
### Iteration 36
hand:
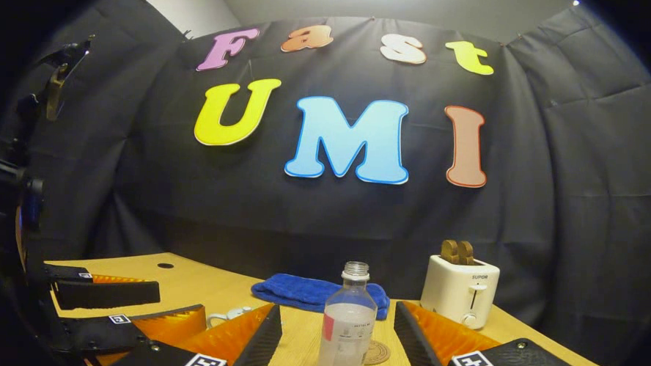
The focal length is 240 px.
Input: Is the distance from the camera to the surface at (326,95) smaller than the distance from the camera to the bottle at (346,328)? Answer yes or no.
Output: no
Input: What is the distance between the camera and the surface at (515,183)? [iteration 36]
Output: 23.9 inches
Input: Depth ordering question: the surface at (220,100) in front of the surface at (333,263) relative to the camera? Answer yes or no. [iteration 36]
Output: no

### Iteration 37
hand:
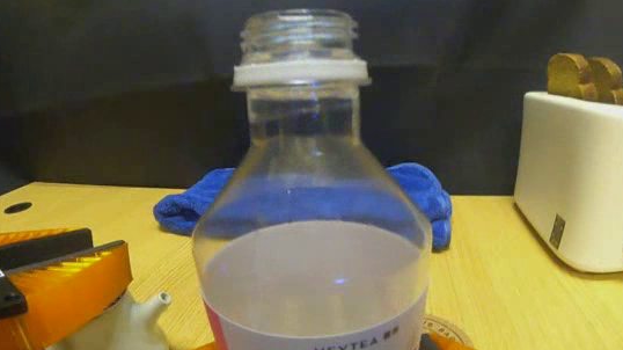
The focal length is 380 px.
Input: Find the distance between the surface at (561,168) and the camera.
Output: 11.1 inches

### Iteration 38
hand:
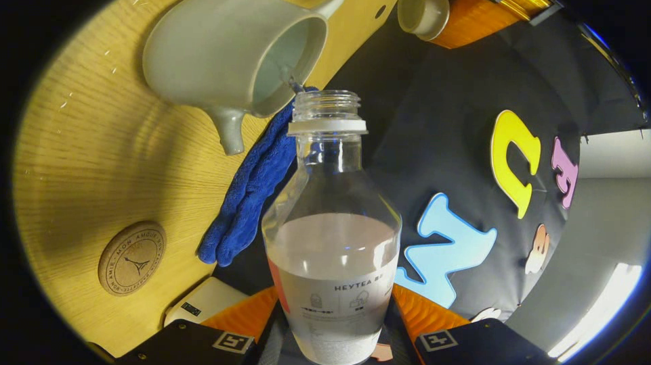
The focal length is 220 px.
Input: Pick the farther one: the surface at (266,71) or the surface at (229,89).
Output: the surface at (266,71)
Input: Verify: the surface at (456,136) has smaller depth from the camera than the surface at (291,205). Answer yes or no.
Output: no
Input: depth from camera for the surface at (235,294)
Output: 13.9 inches
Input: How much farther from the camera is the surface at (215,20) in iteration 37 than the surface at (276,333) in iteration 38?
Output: 15.9 inches
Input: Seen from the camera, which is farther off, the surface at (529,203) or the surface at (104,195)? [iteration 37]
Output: the surface at (104,195)

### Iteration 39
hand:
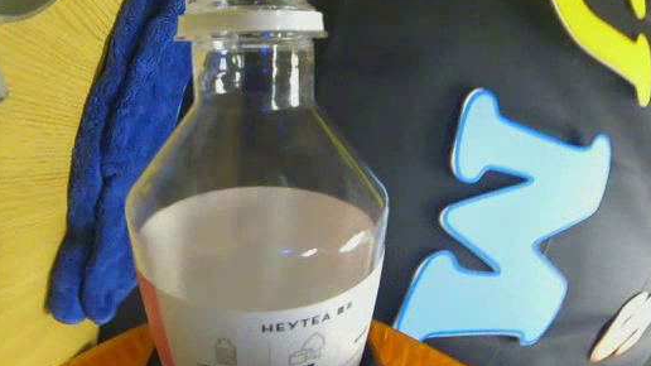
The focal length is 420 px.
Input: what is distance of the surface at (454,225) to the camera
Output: 19.5 inches
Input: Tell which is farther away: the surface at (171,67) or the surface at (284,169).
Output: the surface at (171,67)
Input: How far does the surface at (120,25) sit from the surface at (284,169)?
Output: 10.6 inches
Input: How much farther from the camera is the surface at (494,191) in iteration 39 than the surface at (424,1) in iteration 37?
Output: 2.9 inches
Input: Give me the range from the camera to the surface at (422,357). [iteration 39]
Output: 4.5 inches
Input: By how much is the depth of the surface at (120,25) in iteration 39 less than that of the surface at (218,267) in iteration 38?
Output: 7.3 inches
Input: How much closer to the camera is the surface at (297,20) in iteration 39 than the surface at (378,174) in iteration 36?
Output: 23.6 inches
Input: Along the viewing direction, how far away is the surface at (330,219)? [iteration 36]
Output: 26.4 inches
